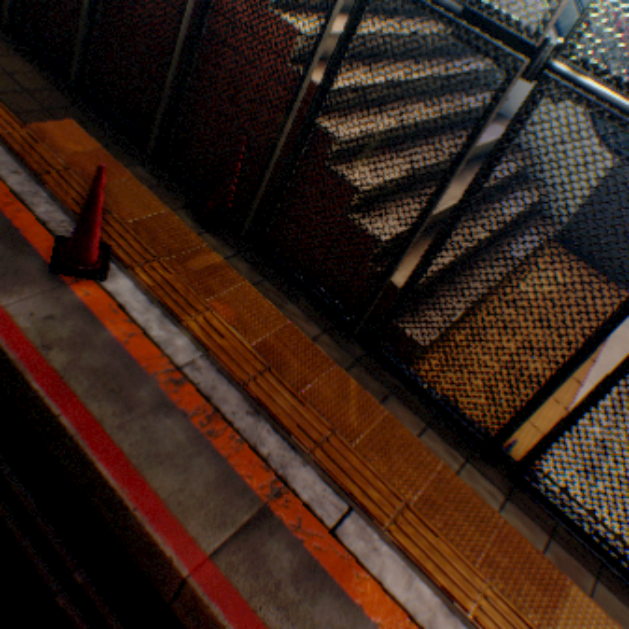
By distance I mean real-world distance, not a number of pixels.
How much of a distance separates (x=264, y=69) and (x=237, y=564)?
131 inches

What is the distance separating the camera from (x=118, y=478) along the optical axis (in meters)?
3.34

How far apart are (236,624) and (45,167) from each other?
3.75 metres

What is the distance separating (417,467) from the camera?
13.9 feet

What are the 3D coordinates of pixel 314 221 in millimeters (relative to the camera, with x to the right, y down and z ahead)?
(-8, -794, 4926)

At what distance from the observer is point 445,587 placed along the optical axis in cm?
370

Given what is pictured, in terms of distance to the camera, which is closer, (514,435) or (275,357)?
(275,357)

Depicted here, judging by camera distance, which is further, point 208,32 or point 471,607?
point 208,32

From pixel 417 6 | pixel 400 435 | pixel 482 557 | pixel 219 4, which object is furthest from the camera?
pixel 219 4

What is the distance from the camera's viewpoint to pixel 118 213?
15.8 ft

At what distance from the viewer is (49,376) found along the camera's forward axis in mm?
3572

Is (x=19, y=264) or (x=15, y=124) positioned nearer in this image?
(x=19, y=264)

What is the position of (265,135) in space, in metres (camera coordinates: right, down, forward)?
(-0.42, -1.53, 4.89)

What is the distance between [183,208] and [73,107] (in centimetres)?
173

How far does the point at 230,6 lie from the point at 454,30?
2089 mm

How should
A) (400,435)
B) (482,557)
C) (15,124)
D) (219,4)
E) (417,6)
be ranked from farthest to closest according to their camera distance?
(15,124)
(219,4)
(400,435)
(482,557)
(417,6)

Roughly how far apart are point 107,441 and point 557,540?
3.04 m

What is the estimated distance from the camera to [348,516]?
12.4ft

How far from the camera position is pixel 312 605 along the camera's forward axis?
10.9 ft

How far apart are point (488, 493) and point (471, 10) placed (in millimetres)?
3160

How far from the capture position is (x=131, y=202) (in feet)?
16.4

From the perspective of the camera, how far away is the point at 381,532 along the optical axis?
12.4 feet

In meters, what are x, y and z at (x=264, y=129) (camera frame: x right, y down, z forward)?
(-0.40, -1.47, 4.55)
